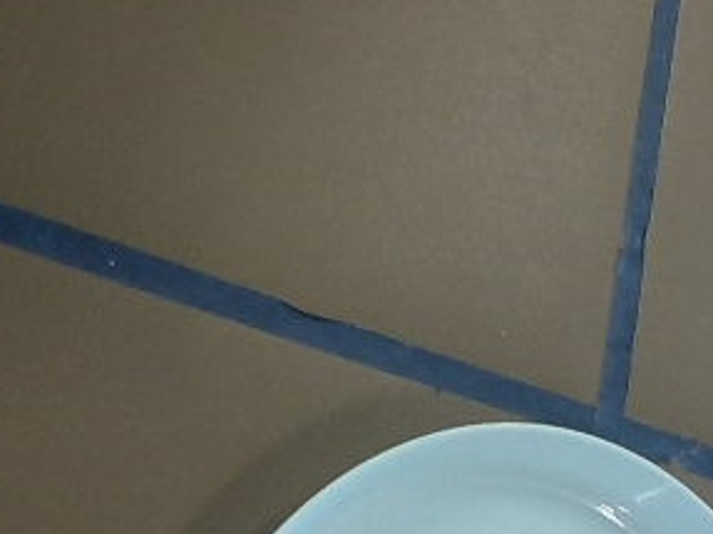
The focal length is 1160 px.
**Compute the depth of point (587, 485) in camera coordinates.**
The distance from the camera to point (587, 485) is 0.323 m.

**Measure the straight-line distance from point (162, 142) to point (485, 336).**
As the crow flies, point (162, 142) to point (485, 336) is 0.106 m.

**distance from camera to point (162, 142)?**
The distance from the camera to point (162, 142) comes out to 0.317 m.

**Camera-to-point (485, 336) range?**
The scene depth at point (485, 336) is 0.336 m.

